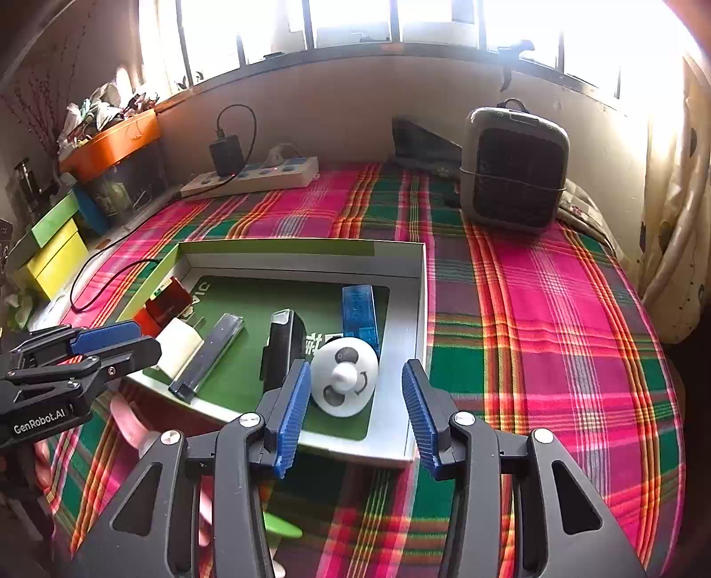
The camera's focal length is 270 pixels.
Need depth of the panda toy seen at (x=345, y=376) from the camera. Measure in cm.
14.0 centimeters
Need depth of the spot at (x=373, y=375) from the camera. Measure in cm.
14.4 centimeters
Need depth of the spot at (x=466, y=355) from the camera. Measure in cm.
16.9 centimeters
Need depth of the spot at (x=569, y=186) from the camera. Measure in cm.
29.0 centimeters
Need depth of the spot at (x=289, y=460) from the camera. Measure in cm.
7.2 centimeters
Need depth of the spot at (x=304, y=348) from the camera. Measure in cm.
17.3 centimeters
